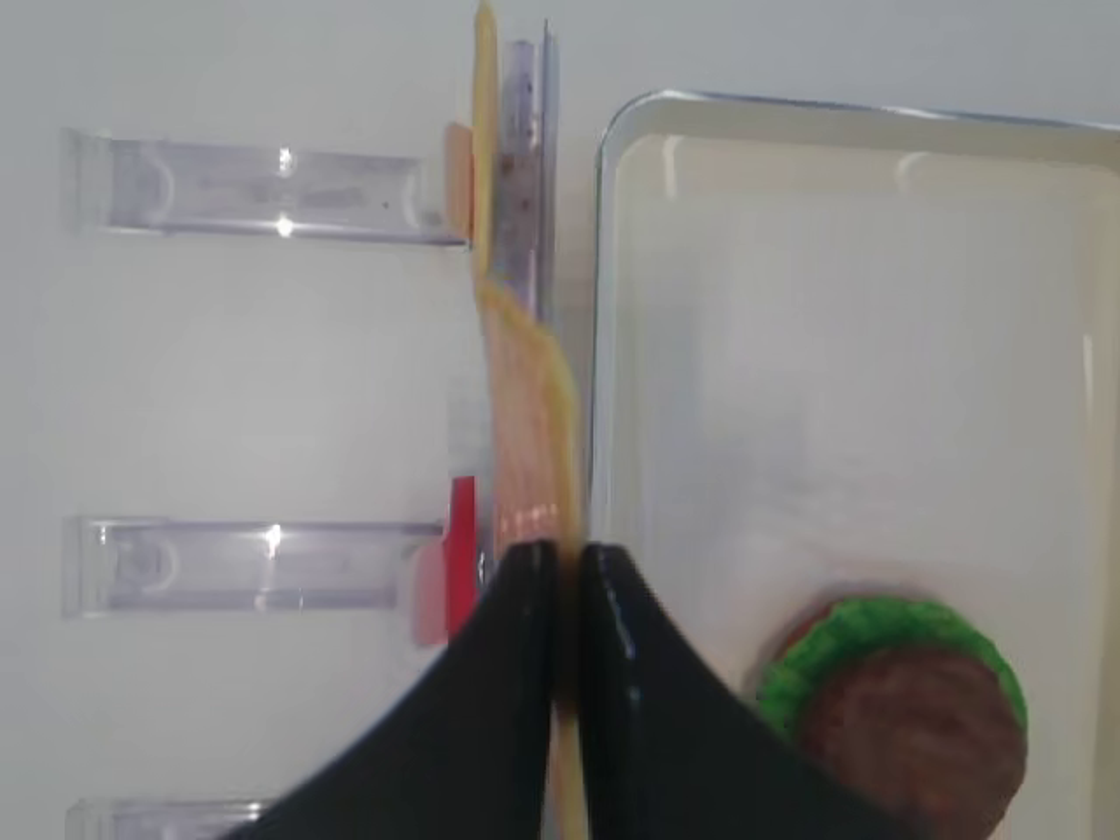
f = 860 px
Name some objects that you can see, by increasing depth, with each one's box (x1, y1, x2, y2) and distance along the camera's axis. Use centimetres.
1. red plastic piece: [443, 476, 478, 639], 28.2 cm
2. clear plastic holder: [65, 131, 466, 245], 33.9 cm
3. clear plastic holder: [63, 518, 444, 618], 34.1 cm
4. white plastic tray: [592, 93, 1120, 840], 37.3 cm

